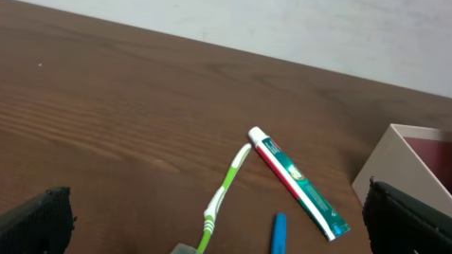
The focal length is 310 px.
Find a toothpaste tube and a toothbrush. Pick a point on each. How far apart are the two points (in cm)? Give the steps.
Toothpaste tube: at (334, 226), depth ≈ 29.0 cm
Toothbrush: at (211, 210), depth ≈ 27.9 cm
Difference across the image ≈ 11.7 cm
Depth difference = 29.0 - 27.9 = 1.1 cm
Distance = √(difference across the image² + depth difference²) = √(11.7² + 1.1²) = 11.8 cm
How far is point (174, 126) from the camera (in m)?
0.38
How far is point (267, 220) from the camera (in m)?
0.29
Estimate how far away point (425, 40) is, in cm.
57.1
